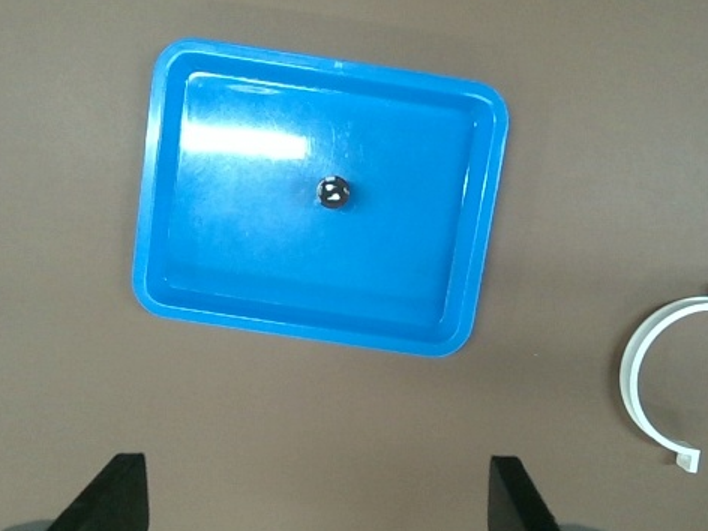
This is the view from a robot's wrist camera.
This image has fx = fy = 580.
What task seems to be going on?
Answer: The gripper seems to be picking up or placing a small round object in a tray.
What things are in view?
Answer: A blue tray, a small shiny dark ball, a white curved piece and two dark gripper fingers on a brown surface
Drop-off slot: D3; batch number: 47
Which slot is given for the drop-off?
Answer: D3
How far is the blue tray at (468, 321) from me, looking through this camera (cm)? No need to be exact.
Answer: 57 cm
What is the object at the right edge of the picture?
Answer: A white curved strip, partly cut off
